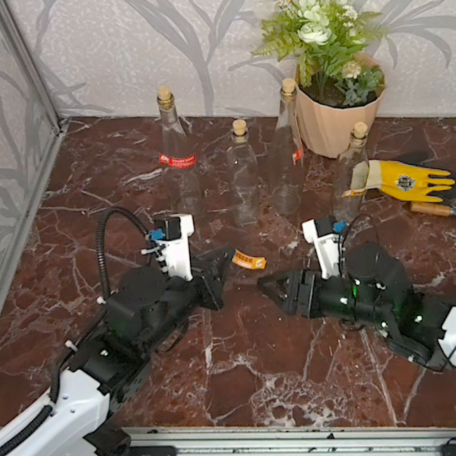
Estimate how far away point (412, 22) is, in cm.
107.2
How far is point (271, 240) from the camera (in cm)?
101.7
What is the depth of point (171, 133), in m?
0.876
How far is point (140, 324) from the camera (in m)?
0.608
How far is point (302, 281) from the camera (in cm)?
70.0
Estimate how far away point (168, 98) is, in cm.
81.9
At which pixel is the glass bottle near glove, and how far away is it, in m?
(352, 167), 1.075 m
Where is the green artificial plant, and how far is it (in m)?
(325, 38), 0.958 m
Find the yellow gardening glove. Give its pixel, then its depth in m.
(394, 179), 1.094 m
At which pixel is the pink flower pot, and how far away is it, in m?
(325, 130), 1.065 m
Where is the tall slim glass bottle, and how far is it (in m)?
(288, 166), 1.011 m
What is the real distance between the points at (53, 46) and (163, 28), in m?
0.257
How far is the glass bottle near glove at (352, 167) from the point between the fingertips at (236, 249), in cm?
39.5
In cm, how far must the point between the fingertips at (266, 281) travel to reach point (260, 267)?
3.3
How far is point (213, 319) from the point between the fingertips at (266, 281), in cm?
19.8
